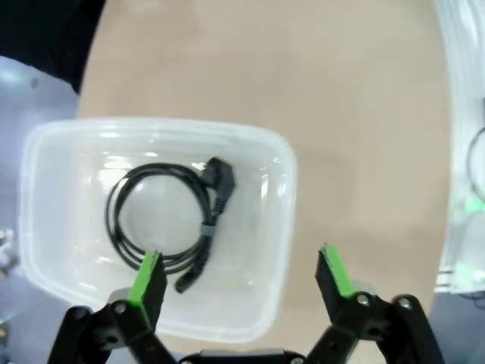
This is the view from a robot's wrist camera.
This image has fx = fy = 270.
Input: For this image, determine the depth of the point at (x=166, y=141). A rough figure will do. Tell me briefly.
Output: Approximately 31 cm.
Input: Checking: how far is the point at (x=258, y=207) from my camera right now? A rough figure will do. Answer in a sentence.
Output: The depth is 35 cm.
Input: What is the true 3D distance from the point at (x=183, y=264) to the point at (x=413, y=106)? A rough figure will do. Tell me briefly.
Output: Estimated: 39 cm.
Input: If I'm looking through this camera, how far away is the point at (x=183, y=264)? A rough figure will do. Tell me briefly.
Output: 35 cm or so.
